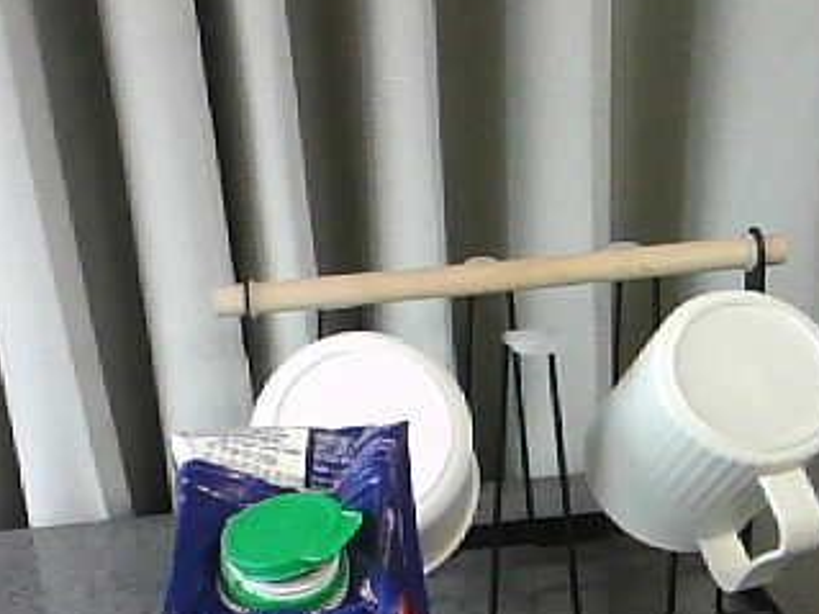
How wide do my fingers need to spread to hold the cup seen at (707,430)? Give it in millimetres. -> roughly 78 mm
